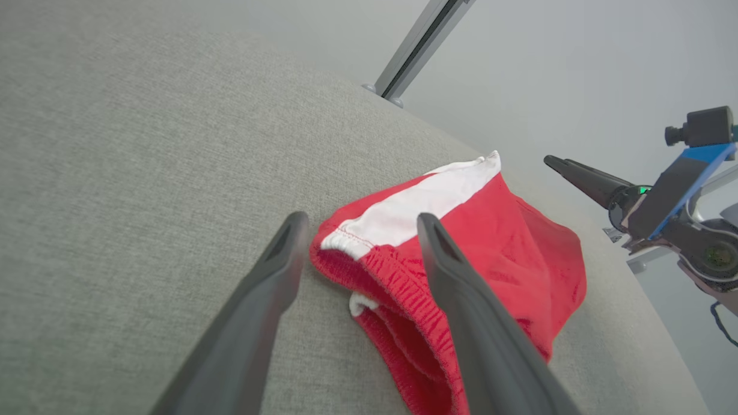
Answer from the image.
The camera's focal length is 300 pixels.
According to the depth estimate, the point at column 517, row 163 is 836 millimetres from the camera.
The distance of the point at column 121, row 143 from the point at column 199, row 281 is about 90 millimetres.
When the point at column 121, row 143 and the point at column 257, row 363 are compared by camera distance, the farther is the point at column 121, row 143.
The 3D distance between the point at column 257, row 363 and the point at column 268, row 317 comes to 10 millimetres.
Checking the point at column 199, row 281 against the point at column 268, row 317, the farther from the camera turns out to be the point at column 199, row 281.
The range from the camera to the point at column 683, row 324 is 837 millimetres.
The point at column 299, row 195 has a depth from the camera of 197 millimetres.
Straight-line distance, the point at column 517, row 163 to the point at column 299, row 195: 807 millimetres.
